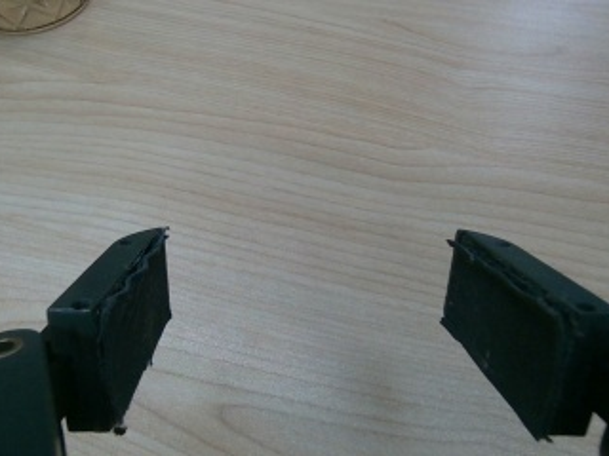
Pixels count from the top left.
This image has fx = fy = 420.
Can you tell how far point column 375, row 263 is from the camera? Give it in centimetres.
around 16.0 centimetres
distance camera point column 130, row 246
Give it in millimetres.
around 85 millimetres
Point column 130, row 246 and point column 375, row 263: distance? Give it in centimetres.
around 9.9 centimetres
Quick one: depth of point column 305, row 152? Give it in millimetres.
around 188 millimetres
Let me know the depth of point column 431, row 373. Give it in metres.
around 0.140 metres
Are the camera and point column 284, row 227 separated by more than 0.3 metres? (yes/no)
no
